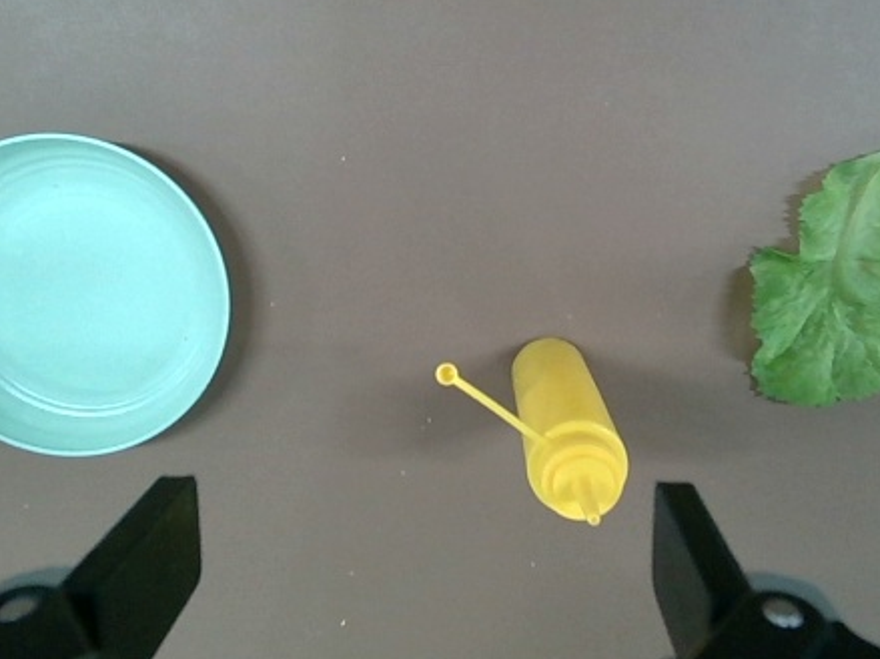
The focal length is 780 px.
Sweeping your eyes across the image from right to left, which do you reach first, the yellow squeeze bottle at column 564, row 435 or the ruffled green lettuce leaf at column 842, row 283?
the ruffled green lettuce leaf
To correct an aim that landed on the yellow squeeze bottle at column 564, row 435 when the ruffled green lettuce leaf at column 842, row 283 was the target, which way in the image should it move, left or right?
right
